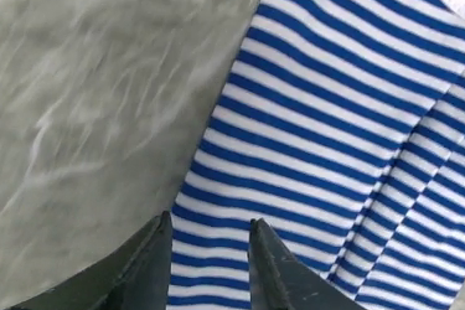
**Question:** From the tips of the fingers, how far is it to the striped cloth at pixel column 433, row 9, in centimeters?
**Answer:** 14.9 centimeters

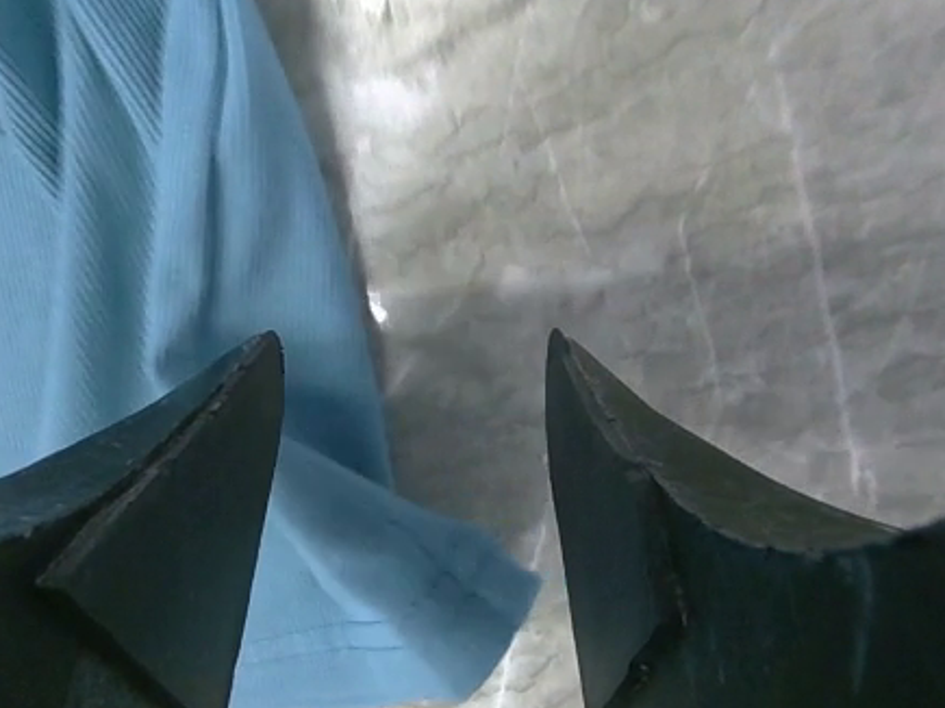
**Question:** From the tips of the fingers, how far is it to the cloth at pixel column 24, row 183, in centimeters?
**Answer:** 10.1 centimeters

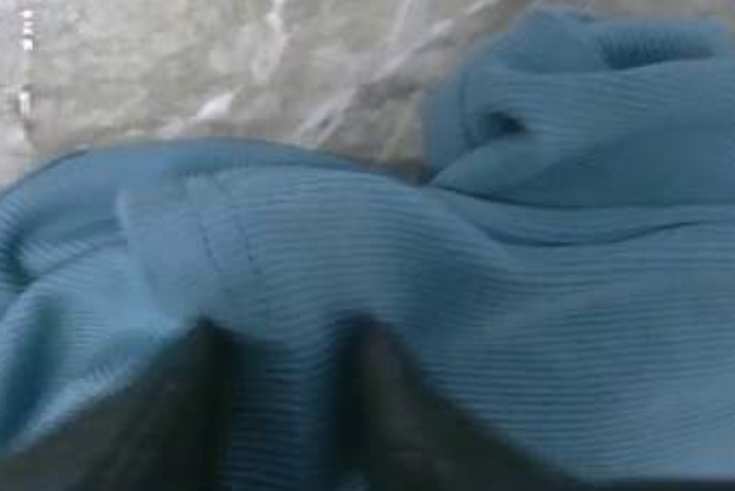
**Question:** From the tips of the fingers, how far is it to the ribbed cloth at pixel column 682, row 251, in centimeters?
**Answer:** 7.2 centimeters

